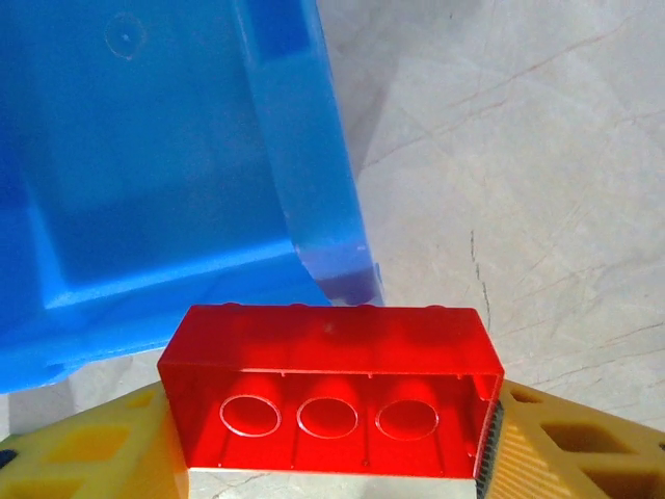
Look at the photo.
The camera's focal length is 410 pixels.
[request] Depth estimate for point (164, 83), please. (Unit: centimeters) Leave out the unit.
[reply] 16.1
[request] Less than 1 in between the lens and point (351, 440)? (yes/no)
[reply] No.
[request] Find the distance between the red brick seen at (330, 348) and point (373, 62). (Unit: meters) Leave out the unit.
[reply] 0.120
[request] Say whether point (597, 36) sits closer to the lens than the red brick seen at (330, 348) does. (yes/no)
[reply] No.
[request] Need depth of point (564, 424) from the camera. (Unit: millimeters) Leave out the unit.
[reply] 70
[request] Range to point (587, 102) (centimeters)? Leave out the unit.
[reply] 15.3
